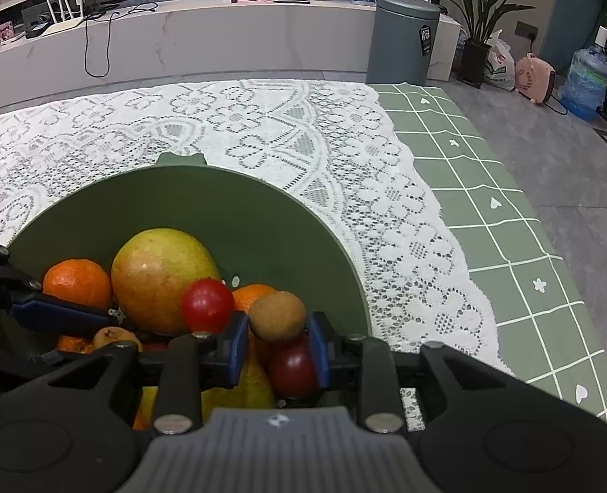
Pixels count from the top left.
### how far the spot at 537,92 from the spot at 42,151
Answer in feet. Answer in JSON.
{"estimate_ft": 7}

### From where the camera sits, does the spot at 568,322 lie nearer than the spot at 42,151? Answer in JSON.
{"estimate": true}

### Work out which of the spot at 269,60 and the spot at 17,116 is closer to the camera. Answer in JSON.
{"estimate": "spot at 17,116"}

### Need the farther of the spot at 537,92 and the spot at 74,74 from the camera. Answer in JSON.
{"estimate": "spot at 537,92"}

